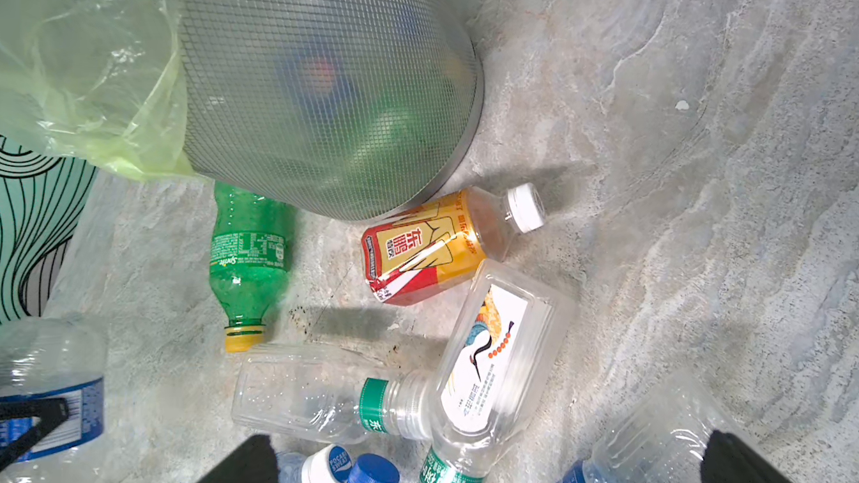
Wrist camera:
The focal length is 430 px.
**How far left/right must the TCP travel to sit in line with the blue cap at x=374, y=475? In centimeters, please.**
7.1 cm left to line up with the blue cap at x=374, y=475.

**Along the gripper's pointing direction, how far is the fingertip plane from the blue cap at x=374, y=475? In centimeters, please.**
Roughly 11.7 cm.

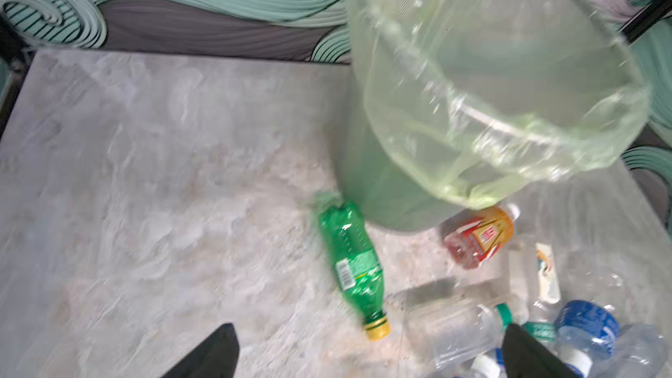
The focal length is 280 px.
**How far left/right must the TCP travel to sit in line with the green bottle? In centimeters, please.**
1.8 cm left to line up with the green bottle.

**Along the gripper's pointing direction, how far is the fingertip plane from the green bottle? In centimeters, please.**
Roughly 20.5 cm.

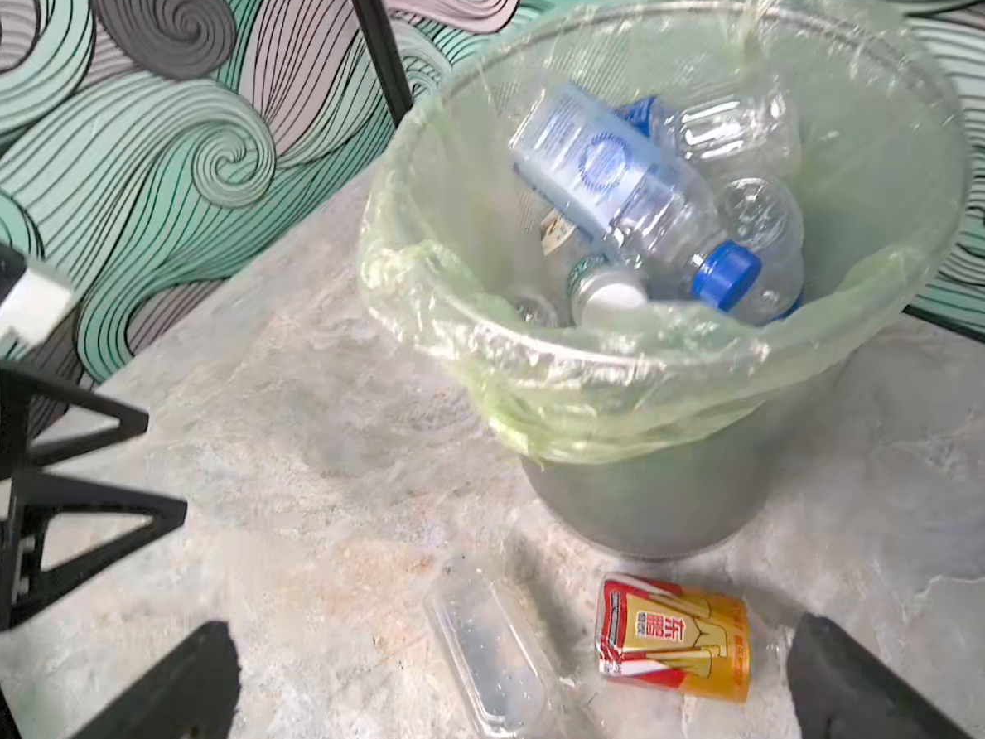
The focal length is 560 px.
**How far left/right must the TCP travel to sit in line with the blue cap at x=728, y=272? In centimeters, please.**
10.8 cm right to line up with the blue cap at x=728, y=272.

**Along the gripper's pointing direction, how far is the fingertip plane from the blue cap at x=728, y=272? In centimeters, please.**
Roughly 19.0 cm.

